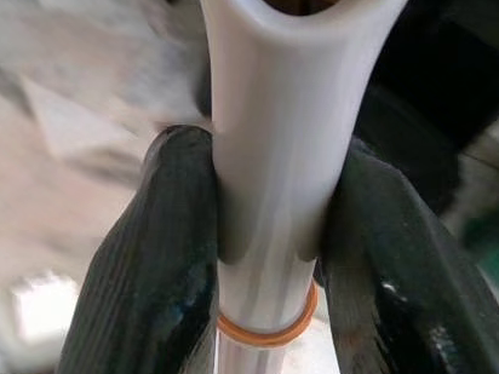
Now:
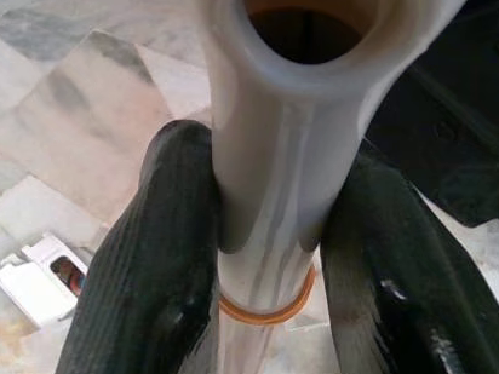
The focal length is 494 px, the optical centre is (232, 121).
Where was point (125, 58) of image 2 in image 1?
[7, 89]
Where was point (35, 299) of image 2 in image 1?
out of view
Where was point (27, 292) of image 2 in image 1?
out of view
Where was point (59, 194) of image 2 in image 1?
out of view
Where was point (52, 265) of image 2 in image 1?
out of view
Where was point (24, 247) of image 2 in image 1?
out of view
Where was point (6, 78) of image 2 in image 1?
out of view
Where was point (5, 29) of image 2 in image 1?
out of view
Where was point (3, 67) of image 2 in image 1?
out of view
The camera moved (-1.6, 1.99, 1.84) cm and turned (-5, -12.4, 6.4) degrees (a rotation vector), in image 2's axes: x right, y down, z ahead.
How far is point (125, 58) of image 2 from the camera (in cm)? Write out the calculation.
In image 1: (7, 89)
Lens distortion: small
Without the rotation = (7, 89) rotated by (5, 12.4, -6.4) degrees = (121, 67)
Disparity in y = 67 - 58 = 9 px, too small to triangulate
Depth ≈ 114.0 cm
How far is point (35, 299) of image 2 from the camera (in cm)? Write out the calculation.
In image 1: out of view, so can't triangulate
Depth ≈ 75.4 cm
